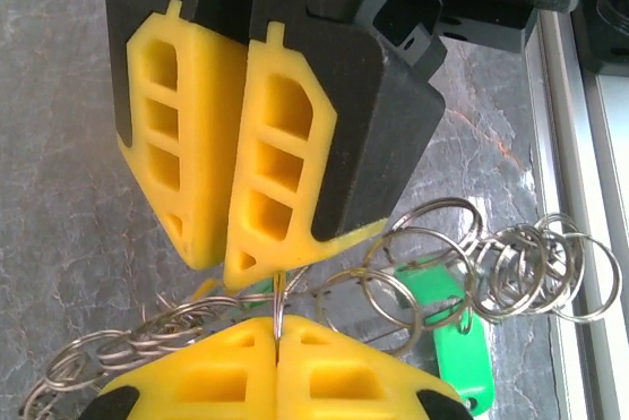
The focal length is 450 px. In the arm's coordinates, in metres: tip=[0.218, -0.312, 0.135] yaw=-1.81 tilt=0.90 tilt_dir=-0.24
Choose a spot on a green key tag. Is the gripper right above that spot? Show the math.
Green key tag: pixel (461, 343)
Going straight down, the gripper lands at: (282, 365)
Error right in the picture: about 0.077 m
Error up in the picture: about 0.008 m
Picture right, in the arm's axes = (cos(yaw), sin(yaw)) = (cos(-1.81), sin(-1.81)) = (-0.237, -0.972)
Picture up, in the arm's axes = (-sin(yaw), cos(yaw)) = (0.972, -0.237)
Move = error right * picture right + error up * picture up = 0.077 * (-0.237, -0.972) + 0.008 * (0.972, -0.237) = (-0.010, -0.077) m
Goal = tip + move = (0.218, -0.312) + (-0.010, -0.077) = (0.208, -0.389) m
Distance to move = sqrt((-0.010)^2 + (-0.077)^2) = 0.078 m
Lined up (within 0.02 m)? 0.078 >= 0.02, so no
